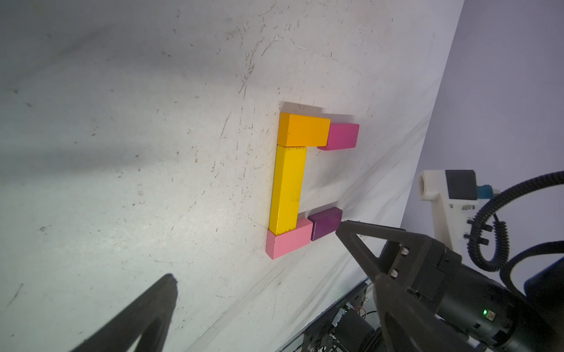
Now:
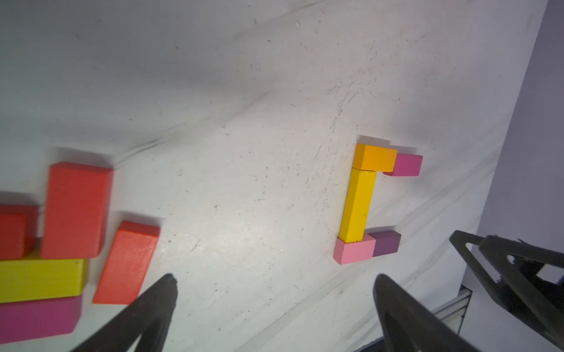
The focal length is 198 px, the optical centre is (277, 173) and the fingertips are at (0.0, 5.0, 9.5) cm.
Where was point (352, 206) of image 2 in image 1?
[279, 192]
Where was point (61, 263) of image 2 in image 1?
out of view
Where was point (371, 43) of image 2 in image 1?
out of view
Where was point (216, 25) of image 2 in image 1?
out of view
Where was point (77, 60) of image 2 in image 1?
out of view
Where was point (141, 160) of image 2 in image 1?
out of view
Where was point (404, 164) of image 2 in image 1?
[339, 135]
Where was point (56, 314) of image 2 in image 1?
out of view
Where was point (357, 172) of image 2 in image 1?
[282, 150]
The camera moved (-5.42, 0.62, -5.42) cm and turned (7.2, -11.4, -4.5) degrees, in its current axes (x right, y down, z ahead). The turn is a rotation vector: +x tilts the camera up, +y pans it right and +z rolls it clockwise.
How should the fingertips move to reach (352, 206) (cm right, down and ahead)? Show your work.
Same point in image 1: (279, 192)
Lens distortion: small
With the camera's turn undone = (279, 192) rotated by (-7.2, 11.4, 4.5) degrees = (317, 220)
Parallax in x = 317 − 352 = -35 px
Pixels from centre = 317 − 277 = 40 px
Depth = (focal length × move right − pixels from centre × move ahead) / parallax = (198 × (-5.42) − 40 × (-5.42)) / (-35) = (-1073.16 − (-216.8)) / (-35) = -856.36 / (-35) = 24.5 cm
Right of the camera ≈ 9.3 cm
Down from the camera ≈ 3.8 cm
From the fingertips = (right, down, depth) − fingertips = (9.3, 3.8, 24.5) − (0.0, 5.0, 9.5) = (9.3, -1.2, 15.0) cm
Is that point where the fingertips would close? no
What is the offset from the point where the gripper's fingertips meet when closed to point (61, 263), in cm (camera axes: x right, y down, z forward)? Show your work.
Same point in image 1: out of view, so can't triangulate
Depth by eye ≈ 13.8 cm
Right of the camera ≈ -15.1 cm
Down from the camera ≈ 5.9 cm
From the fingertips = (right, down, depth) − fingertips = (-15.1, 5.9, 13.8) − (0.0, 5.0, 9.5) = (-15.1, 0.9, 4.3) cm
Is that point where the fingertips would close? no
